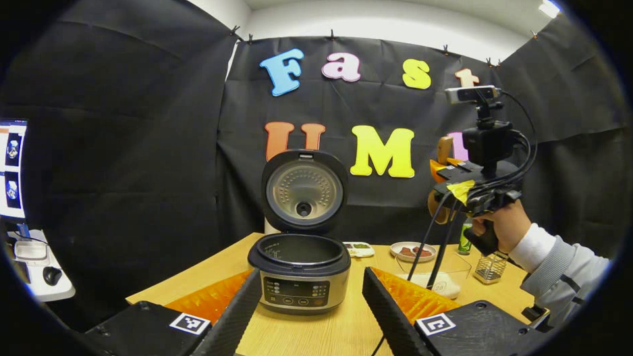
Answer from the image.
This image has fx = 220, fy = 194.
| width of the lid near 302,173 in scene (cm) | 22.4 |
